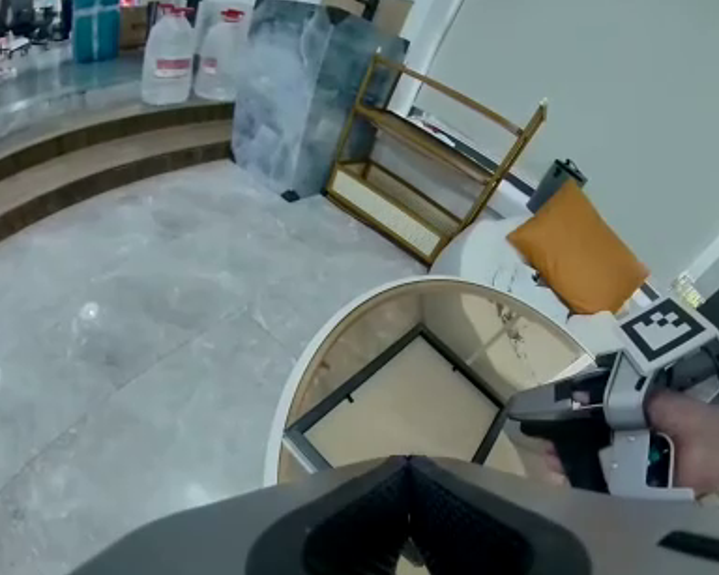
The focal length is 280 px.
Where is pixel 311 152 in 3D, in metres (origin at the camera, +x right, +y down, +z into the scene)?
(-0.210, -0.574, 1.171)

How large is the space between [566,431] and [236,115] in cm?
162.0

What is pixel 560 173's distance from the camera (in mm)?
1014

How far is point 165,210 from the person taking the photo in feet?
3.31

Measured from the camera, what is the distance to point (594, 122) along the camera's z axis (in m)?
0.94

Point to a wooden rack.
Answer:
[425, 152]

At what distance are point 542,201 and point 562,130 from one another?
1.225 ft

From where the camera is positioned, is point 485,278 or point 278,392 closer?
point 278,392

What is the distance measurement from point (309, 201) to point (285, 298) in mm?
618

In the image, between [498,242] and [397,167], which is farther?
[397,167]

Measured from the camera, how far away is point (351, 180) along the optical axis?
4.126 feet

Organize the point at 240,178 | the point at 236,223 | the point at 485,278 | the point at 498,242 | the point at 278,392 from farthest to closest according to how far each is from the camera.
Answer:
the point at 240,178 → the point at 236,223 → the point at 498,242 → the point at 485,278 → the point at 278,392

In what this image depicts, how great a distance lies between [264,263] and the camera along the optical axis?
0.97 metres

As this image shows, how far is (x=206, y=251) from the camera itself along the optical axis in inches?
36.59

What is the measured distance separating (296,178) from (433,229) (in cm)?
62.7

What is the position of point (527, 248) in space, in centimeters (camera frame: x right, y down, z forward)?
(62.6, -16.2, 95.7)

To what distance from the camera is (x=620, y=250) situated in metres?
0.84

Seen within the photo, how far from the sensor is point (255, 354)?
2.383 feet
